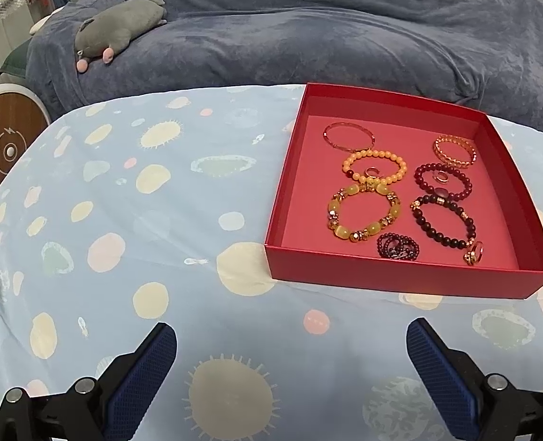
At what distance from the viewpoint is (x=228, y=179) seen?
30.4 centimetres

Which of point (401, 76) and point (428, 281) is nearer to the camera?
point (428, 281)

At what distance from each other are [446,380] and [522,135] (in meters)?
0.490

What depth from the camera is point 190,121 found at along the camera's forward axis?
0.388 m

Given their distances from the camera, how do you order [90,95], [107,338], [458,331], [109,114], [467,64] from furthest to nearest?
[90,95]
[467,64]
[109,114]
[107,338]
[458,331]

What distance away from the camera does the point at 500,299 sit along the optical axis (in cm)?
19.2

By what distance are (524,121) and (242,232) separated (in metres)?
1.013

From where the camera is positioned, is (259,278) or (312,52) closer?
(259,278)

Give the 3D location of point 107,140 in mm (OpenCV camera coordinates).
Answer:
(-253, -125, 389)

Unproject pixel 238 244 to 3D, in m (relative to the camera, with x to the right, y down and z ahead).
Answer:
(-0.029, 0.020, 0.253)

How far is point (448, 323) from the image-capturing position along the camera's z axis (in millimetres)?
189

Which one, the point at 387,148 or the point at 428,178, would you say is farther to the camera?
the point at 387,148

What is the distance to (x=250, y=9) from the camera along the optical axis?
3.214 feet

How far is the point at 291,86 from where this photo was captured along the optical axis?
425 mm

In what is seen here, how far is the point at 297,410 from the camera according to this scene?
6.56 inches

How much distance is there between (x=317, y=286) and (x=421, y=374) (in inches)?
5.34

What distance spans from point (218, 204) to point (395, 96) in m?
0.247

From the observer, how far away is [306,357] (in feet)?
0.621

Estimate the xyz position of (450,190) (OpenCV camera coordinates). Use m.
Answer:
(0.190, -0.034, 0.271)

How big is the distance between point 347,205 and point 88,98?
1.048 metres

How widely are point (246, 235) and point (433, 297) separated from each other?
0.552 feet

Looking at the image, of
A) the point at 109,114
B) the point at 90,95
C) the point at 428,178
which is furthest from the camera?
the point at 90,95

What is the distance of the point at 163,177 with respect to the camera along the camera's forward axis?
0.317 metres
